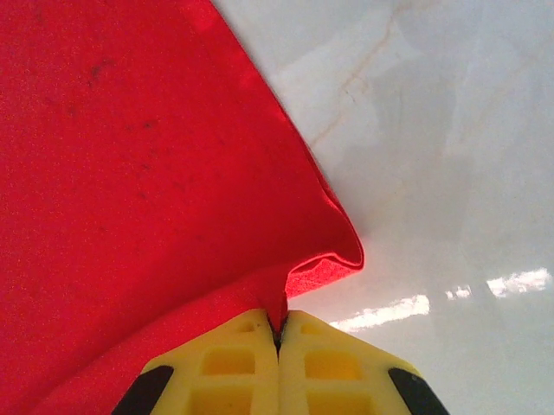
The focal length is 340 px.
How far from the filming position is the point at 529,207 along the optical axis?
11.9cm

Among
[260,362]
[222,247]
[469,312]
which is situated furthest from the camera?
[222,247]

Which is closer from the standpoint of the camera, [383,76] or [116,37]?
[383,76]

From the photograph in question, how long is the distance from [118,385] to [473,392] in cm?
19.4

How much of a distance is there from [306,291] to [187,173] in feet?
0.26

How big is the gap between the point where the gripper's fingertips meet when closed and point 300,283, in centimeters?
6.0

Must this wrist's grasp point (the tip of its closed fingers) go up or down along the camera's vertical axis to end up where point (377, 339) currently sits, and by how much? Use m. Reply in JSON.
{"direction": "down", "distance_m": 0.027}

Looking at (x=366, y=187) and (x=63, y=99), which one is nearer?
(x=366, y=187)

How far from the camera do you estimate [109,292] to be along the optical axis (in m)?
0.20

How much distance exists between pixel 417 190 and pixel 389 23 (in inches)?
2.39

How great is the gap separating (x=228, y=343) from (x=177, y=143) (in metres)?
0.11

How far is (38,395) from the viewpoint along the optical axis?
233 millimetres

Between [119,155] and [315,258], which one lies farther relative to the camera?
[119,155]

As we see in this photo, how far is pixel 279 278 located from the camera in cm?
15.2

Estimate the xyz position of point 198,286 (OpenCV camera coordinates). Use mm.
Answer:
(-39, 41, 175)

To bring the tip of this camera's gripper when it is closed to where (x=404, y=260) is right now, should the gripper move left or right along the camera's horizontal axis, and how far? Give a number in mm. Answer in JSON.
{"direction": "right", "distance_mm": 52}

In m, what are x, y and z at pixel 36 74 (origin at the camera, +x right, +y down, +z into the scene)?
(-0.123, -0.069, 0.174)

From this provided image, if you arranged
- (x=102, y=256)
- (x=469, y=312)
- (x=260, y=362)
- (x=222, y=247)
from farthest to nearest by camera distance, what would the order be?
(x=102, y=256) → (x=222, y=247) → (x=469, y=312) → (x=260, y=362)

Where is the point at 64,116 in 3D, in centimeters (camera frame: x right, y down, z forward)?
(-11.0, -4.8, 17.6)

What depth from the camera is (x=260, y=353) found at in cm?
6.9

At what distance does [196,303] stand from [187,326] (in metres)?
0.01

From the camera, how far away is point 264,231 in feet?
0.51

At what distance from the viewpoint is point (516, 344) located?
0.14m

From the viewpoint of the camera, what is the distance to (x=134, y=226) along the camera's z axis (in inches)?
7.08

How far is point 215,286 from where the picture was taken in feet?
0.56

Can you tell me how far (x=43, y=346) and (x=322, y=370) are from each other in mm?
227

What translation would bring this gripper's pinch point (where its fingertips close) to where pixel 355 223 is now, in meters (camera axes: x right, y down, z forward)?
(0.032, -0.027, 0.048)
